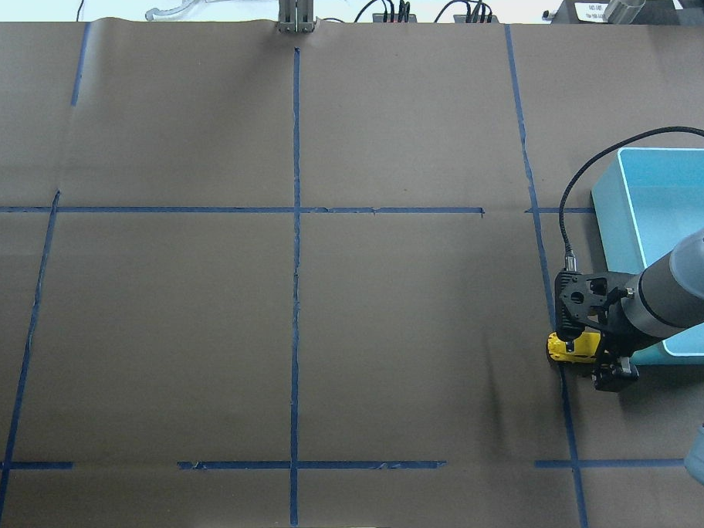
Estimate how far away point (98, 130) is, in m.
0.946
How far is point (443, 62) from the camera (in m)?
1.012
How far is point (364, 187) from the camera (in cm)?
91.2
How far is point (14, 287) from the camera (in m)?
0.849
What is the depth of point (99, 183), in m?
0.911
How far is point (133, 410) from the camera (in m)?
0.784
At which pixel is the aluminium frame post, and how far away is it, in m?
(296, 15), 0.993 m
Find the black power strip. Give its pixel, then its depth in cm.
(404, 13), 112.6 cm
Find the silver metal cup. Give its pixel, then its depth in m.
(618, 10), 1.077 m
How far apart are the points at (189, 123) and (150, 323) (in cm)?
37.0
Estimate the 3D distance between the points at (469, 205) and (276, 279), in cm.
34.5
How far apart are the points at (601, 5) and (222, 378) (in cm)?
106.3
